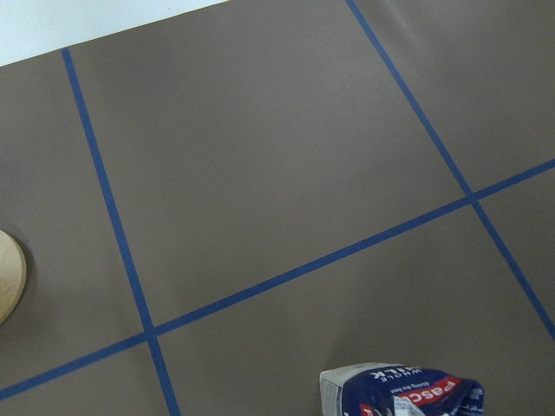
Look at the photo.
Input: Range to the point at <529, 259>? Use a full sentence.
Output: From the viewpoint of this photo, the point at <529, 259> is 465 millimetres away.
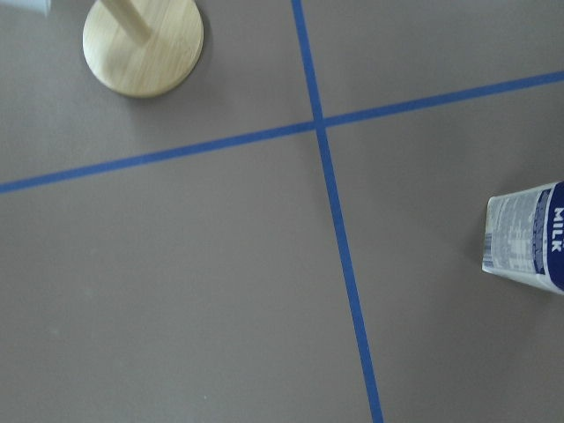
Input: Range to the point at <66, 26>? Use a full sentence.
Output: From the viewpoint of this photo, the point at <66, 26> is 442 millimetres away.
